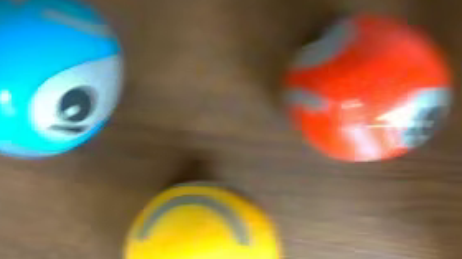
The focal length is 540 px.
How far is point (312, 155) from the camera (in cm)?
24.8
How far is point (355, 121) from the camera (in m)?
0.197
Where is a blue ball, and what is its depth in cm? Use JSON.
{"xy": [33, 75], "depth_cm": 17.3}
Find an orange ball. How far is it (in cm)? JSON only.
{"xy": [367, 80], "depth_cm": 19.5}
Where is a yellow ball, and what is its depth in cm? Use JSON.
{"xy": [202, 253], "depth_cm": 18.7}
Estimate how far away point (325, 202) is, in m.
0.249
